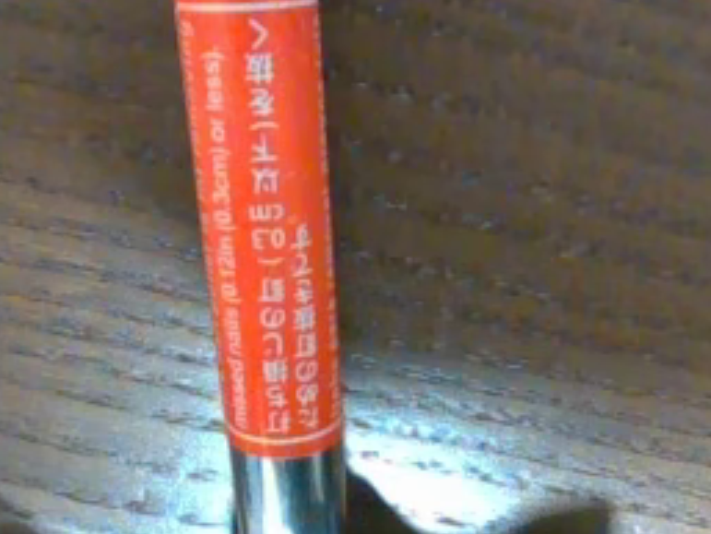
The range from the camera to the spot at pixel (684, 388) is 8.7 cm.
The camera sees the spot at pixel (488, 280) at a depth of 8.2 cm.
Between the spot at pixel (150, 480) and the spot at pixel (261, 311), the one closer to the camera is the spot at pixel (261, 311).
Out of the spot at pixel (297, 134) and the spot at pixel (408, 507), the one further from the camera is the spot at pixel (408, 507).
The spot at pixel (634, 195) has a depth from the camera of 8.0 cm.
